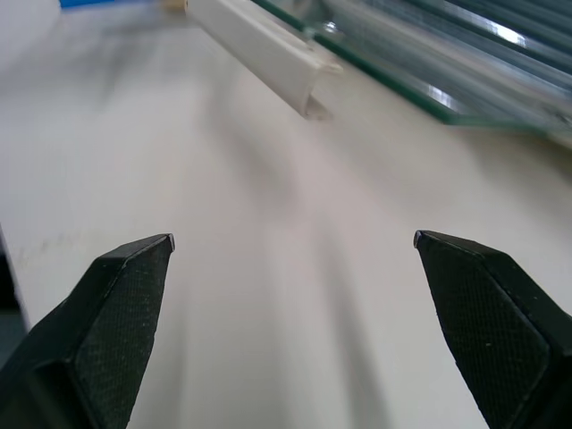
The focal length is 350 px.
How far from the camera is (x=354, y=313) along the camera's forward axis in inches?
6.53

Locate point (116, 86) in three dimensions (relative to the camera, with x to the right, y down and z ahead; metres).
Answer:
(-0.135, -0.104, 0.289)

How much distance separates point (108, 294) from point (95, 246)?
14.2 centimetres

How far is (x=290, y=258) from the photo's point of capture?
7.45 inches

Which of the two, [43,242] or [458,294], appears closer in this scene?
[458,294]

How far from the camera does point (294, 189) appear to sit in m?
0.216

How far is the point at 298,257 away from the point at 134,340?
12.2 centimetres

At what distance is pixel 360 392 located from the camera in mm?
145

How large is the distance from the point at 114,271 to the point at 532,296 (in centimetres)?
7.9

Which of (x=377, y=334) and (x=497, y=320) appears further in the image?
(x=377, y=334)

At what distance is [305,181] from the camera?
21.7 centimetres

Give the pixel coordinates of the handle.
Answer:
[259,52]

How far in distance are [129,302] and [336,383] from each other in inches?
4.30

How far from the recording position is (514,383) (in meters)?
0.062

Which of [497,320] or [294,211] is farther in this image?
[294,211]

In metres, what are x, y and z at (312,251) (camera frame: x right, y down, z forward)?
(0.017, 0.021, 0.190)

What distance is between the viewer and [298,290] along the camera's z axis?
178 millimetres

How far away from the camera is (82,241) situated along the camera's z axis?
0.628 feet
